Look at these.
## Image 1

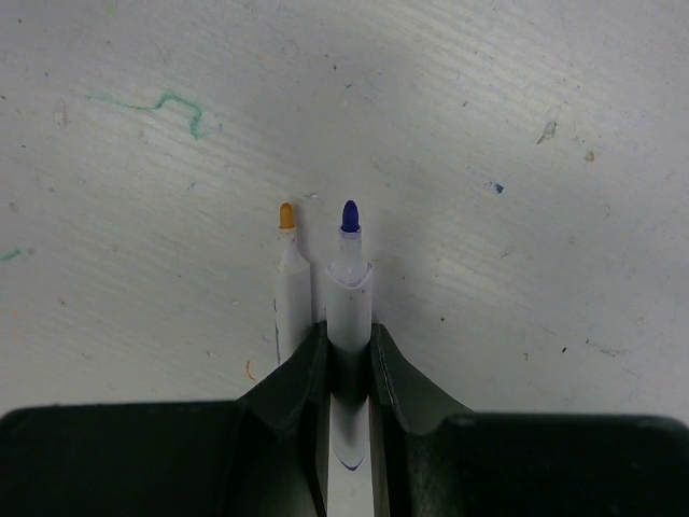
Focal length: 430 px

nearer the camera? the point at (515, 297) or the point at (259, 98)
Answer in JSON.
{"value": "point at (259, 98)"}
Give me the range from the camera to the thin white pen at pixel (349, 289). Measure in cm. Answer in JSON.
{"value_cm": 12.3}
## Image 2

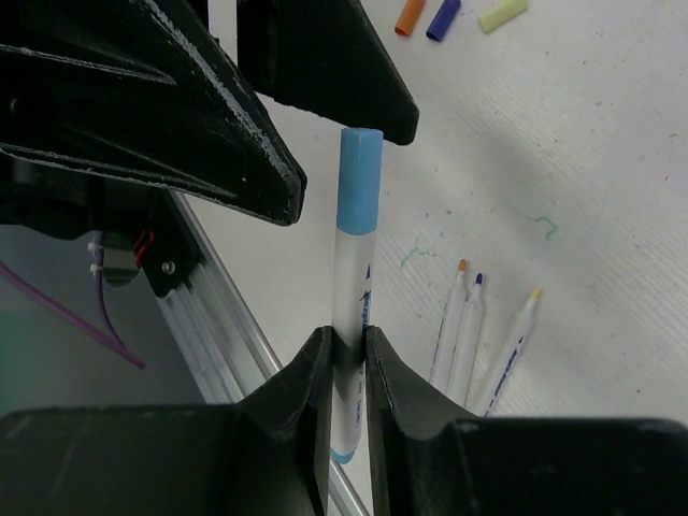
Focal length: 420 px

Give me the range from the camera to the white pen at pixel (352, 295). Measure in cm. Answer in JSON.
{"value_cm": 13.3}
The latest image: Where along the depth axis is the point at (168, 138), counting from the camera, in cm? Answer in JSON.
{"value_cm": 9.4}
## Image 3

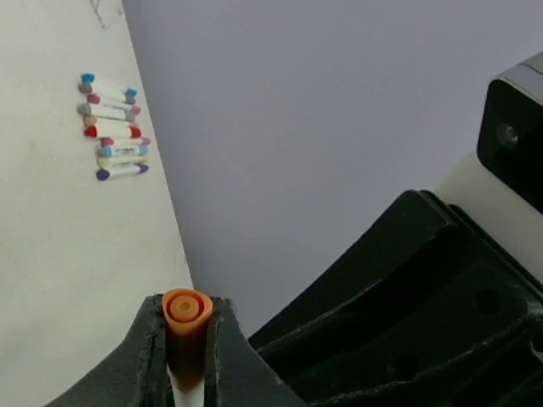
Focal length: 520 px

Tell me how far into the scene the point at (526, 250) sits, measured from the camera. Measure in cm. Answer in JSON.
{"value_cm": 18.2}
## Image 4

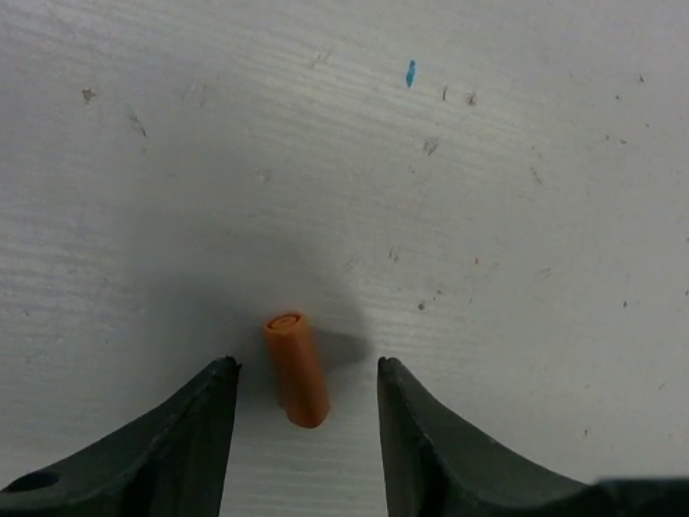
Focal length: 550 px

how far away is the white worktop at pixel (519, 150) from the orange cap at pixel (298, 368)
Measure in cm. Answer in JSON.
{"value_cm": 8.6}
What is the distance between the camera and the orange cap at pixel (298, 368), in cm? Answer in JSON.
{"value_cm": 14.7}
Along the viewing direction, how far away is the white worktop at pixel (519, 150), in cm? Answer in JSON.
{"value_cm": 15.3}
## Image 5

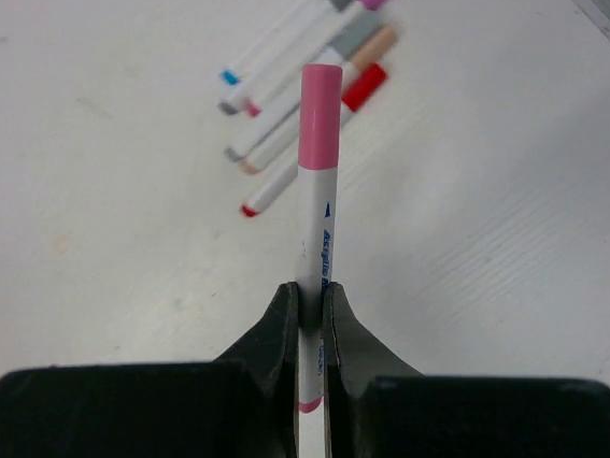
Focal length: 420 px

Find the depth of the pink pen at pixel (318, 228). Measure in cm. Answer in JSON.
{"value_cm": 13.1}
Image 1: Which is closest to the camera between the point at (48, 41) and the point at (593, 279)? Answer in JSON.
{"value": "point at (48, 41)"}
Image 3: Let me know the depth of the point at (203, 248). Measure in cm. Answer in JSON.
{"value_cm": 81.3}
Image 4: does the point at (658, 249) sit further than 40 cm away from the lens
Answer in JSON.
{"value": false}
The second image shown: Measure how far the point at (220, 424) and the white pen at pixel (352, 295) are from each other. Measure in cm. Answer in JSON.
{"value_cm": 9.7}
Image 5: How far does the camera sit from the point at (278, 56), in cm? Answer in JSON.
{"value_cm": 26.1}
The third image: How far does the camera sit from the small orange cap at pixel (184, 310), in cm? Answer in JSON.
{"value_cm": 12.4}
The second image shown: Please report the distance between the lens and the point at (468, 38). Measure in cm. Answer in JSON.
{"value_cm": 30.0}
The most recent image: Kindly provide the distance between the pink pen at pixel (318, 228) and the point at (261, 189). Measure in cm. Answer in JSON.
{"value_cm": 15.1}
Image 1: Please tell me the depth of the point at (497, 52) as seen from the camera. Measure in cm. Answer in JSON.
{"value_cm": 11.4}
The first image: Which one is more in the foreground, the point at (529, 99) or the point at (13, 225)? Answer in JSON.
{"value": "point at (529, 99)"}
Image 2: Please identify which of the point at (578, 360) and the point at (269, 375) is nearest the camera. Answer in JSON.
{"value": "point at (578, 360)"}
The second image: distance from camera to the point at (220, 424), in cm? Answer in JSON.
{"value_cm": 3.8}
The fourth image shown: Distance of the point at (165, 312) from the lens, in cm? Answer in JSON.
{"value_cm": 14.1}
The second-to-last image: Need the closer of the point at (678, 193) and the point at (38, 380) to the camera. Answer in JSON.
{"value": "point at (38, 380)"}
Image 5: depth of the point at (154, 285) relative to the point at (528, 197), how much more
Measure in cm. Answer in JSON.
{"value_cm": 6.0}
